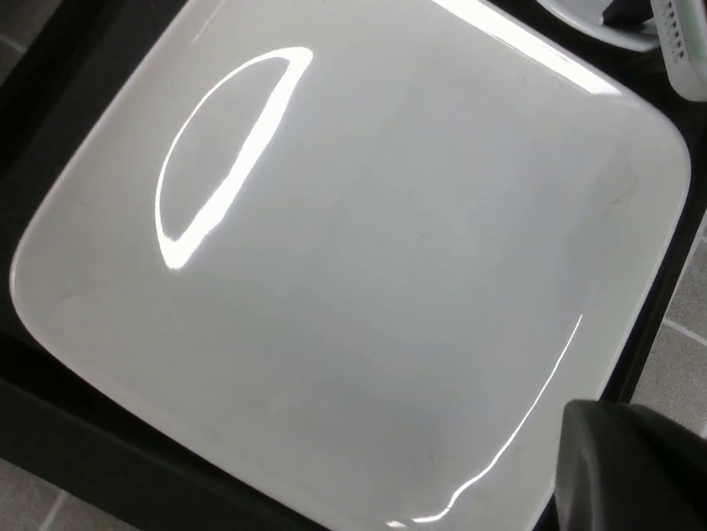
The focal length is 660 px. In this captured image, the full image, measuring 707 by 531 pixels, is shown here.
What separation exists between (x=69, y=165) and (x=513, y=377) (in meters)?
0.21

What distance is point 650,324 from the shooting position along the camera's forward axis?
30.3 centimetres

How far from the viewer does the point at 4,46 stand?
0.30 meters

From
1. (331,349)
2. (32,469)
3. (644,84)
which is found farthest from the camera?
(644,84)

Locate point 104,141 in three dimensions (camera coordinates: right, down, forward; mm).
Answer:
(-106, -52, 285)

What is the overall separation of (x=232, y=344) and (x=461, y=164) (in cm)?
13.3

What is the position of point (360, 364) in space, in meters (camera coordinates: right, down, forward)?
(0.003, 0.043, 0.289)

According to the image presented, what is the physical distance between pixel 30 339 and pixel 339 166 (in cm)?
15.0

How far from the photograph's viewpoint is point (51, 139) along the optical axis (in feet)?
0.96

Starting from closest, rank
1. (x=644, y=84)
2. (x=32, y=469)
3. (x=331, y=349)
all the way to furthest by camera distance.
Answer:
(x=32, y=469), (x=331, y=349), (x=644, y=84)

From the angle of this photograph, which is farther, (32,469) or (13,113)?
(13,113)

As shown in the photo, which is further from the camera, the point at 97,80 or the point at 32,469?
the point at 97,80

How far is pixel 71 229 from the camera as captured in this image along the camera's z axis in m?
0.28

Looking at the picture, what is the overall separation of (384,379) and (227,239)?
0.09m

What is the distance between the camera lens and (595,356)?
29.4cm

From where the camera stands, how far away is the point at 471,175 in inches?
12.24

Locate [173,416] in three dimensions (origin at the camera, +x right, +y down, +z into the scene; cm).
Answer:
(-7.2, 6.0, 26.7)

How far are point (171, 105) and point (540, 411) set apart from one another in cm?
21.1

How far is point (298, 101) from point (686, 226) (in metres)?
0.19

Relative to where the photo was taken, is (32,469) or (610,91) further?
(610,91)

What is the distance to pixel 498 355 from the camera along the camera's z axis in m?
0.30

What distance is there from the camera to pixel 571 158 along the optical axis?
12.38 inches

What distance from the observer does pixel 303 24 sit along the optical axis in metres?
0.31
